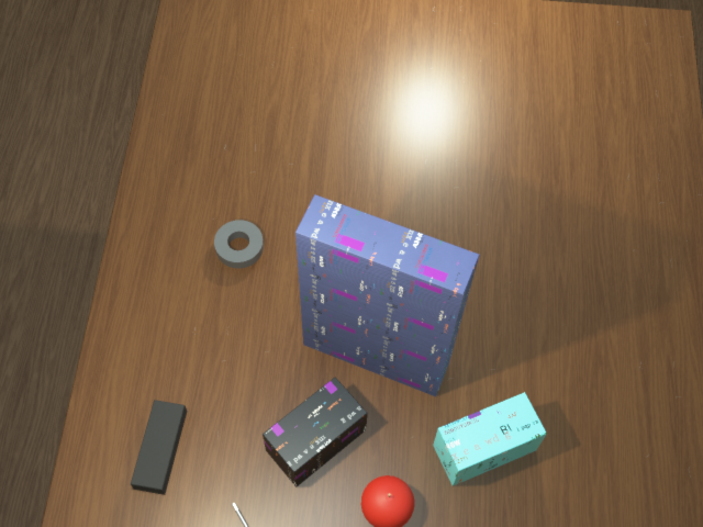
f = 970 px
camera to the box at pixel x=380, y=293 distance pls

~1.10 m

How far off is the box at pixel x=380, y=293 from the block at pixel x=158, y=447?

~0.37 m

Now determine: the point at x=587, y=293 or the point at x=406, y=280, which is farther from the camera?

the point at x=587, y=293

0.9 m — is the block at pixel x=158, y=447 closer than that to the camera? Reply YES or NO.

NO

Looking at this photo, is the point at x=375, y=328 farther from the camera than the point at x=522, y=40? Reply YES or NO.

NO

